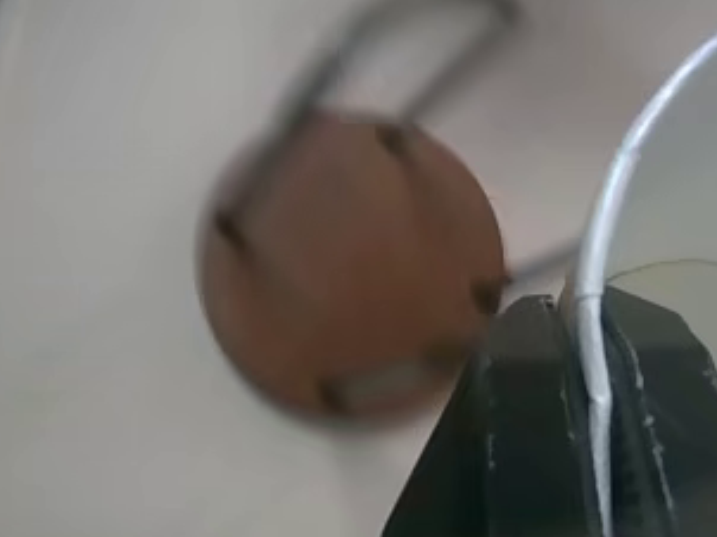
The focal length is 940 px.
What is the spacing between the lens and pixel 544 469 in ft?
0.211

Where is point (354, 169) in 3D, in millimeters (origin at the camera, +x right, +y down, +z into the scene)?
(0, -33, 319)

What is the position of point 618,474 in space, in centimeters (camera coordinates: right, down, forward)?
(1.9, 1.5, 6.7)

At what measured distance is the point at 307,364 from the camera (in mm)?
306

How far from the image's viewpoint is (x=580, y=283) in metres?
0.082

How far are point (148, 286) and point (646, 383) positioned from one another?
249 mm

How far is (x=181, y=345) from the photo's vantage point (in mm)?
302

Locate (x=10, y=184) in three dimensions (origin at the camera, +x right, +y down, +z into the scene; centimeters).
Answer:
(-10.5, -2.6, 29.9)

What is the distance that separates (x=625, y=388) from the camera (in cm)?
7.0

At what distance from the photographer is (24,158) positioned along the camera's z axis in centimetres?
30.0

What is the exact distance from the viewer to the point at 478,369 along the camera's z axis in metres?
0.075

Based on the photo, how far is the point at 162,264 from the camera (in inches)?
11.97

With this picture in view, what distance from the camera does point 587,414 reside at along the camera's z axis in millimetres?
70
